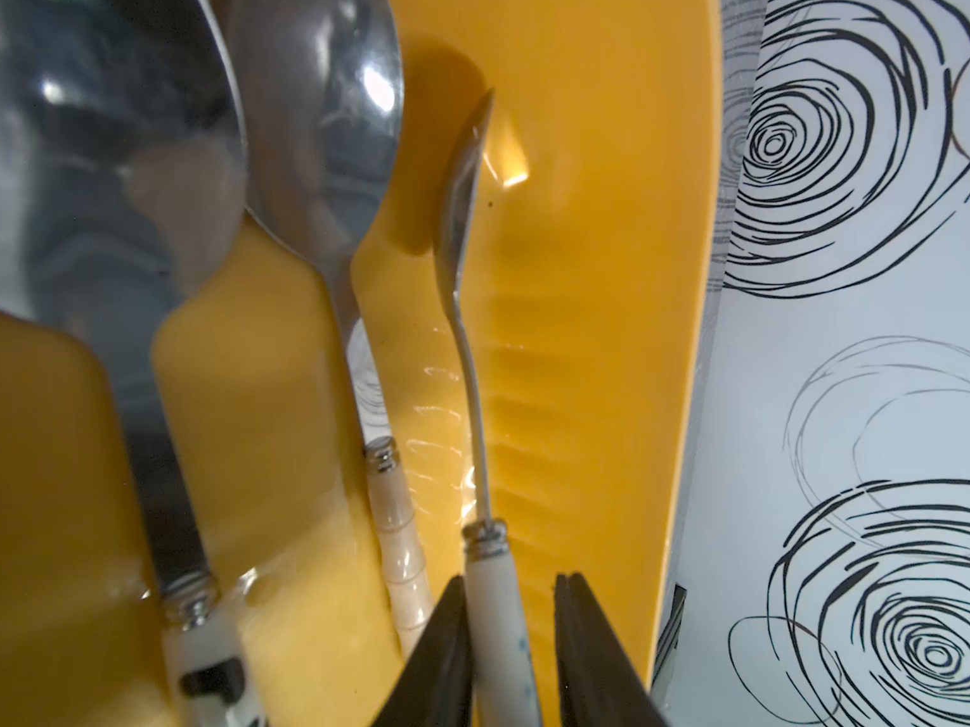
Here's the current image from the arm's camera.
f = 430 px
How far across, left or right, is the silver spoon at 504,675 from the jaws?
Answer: 2 millimetres to the left
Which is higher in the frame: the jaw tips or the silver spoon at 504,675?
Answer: the jaw tips
